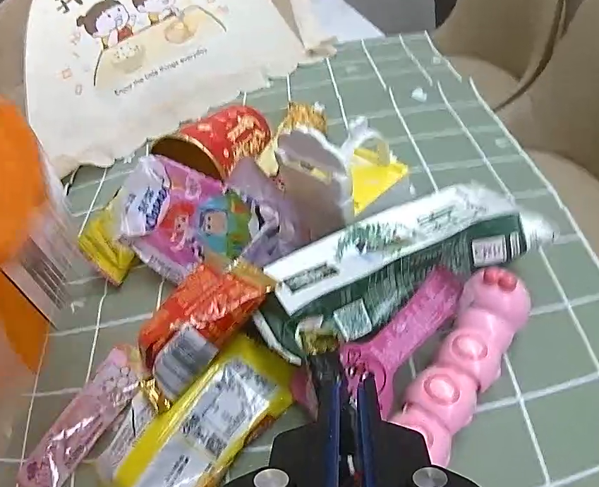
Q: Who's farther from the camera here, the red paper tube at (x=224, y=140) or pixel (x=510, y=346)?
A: red paper tube at (x=224, y=140)
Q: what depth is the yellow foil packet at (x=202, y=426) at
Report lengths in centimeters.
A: 19.5
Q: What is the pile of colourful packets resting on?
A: A table with a green covering
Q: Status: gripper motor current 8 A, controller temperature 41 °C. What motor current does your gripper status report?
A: 8 A
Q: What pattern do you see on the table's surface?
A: It has a grid of white lines on a green background.
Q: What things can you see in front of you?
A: I can see a pile of colourful wrapped packets, a green-and-white tube, pink plastic items, a red cylindrical container and a cream printed cloth or bag on a table.
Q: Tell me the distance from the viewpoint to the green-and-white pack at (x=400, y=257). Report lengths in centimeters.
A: 20.7
